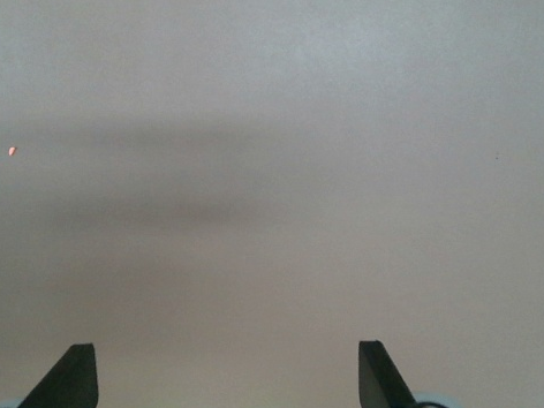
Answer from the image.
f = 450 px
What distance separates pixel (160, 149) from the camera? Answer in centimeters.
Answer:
approx. 59.4 centimeters
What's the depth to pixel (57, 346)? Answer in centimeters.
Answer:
approx. 67.3 centimeters
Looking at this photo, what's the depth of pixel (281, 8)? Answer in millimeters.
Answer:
approx. 545 millimeters
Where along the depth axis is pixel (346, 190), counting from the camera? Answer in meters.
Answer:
approx. 0.611 meters
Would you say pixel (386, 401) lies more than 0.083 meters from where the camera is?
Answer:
yes
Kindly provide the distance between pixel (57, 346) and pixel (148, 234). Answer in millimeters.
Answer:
approx. 236 millimeters
